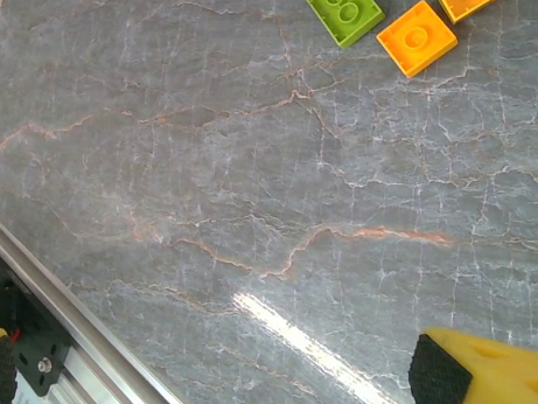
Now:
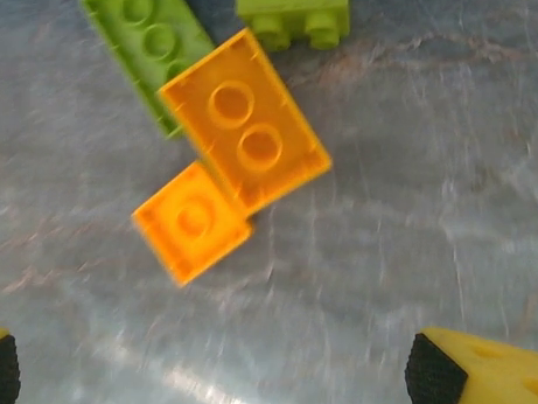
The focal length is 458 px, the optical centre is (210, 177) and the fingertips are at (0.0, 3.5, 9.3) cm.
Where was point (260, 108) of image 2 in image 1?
out of view
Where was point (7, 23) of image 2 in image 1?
out of view
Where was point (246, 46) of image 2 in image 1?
out of view
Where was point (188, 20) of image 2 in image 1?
out of view
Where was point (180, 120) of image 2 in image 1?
out of view
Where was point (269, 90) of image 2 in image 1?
out of view
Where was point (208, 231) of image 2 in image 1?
[425, 44]
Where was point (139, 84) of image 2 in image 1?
out of view
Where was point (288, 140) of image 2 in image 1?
out of view
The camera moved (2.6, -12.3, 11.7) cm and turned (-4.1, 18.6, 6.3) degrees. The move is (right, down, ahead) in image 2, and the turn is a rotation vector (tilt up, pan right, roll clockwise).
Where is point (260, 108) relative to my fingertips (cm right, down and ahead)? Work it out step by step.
Same point in image 1: out of view, so can't triangulate
Depth by eye: about 13.7 cm
Right of the camera = (x - centre x) * depth / focal length = (260 - 210) * 13.7 / 458 = 1.5 cm
Down from the camera = (y - centre y) * depth / focal length = (108 - 177) * 13.7 / 458 = -2.1 cm
From the fingertips = (right, down, depth) - fingertips = (1.5, -2.1, 13.7) - (0.0, 3.5, 9.3) = (1.5, -5.6, 4.4) cm
Between the fingers? no
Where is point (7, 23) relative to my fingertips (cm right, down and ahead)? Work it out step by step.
Same point in image 1: out of view, so can't triangulate
Depth by eye: about 19.8 cm
Right of the camera = (x - centre x) * depth / focal length = (7 - 210) * 19.8 / 458 = -8.8 cm
Down from the camera = (y - centre y) * depth / focal length = (23 - 177) * 19.8 / 458 = -6.7 cm
From the fingertips = (right, down, depth) - fingertips = (-8.8, -6.7, 19.8) - (0.0, 3.5, 9.3) = (-8.8, -10.2, 10.5) cm
Between the fingers? no
